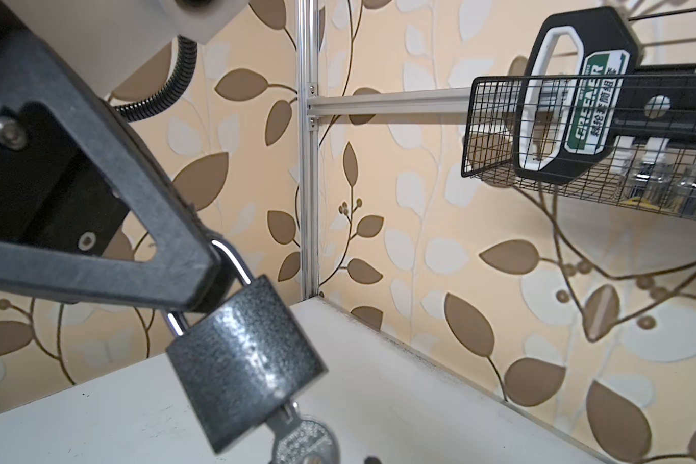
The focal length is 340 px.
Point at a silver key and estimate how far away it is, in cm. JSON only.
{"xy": [304, 441], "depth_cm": 8.0}
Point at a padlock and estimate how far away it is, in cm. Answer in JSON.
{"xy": [247, 361], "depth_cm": 8.1}
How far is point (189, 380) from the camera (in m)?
0.08
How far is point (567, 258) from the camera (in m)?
0.46
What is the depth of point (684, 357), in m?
0.39
